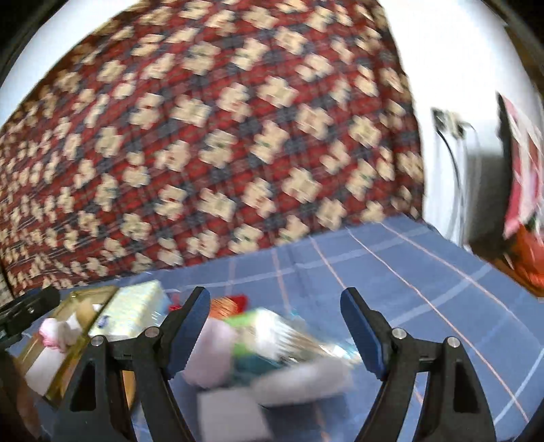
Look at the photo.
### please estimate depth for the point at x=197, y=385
15.8 centimetres.

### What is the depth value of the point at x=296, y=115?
38.1 centimetres.

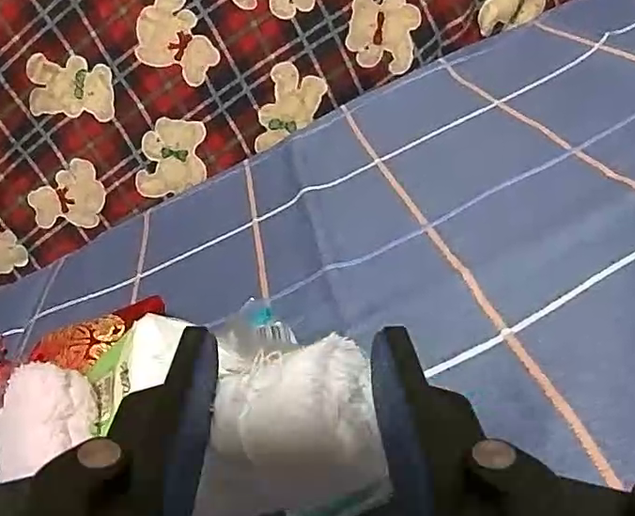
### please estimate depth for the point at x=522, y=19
45.1 centimetres.

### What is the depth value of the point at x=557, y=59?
36.8 centimetres.

